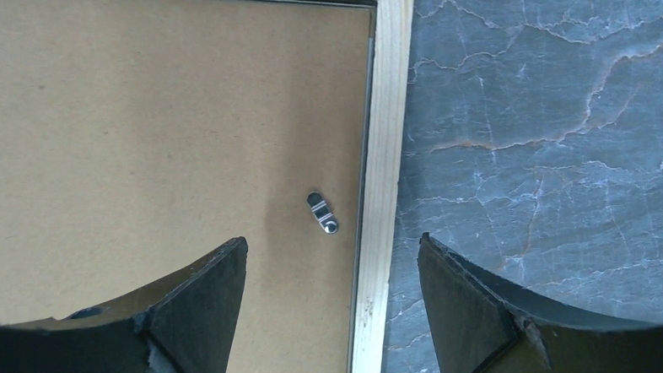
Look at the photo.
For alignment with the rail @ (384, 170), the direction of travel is right.
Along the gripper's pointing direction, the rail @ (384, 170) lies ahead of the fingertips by 4.3 cm.
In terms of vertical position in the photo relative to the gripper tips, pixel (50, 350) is further down.
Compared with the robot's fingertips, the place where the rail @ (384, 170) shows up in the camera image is higher.
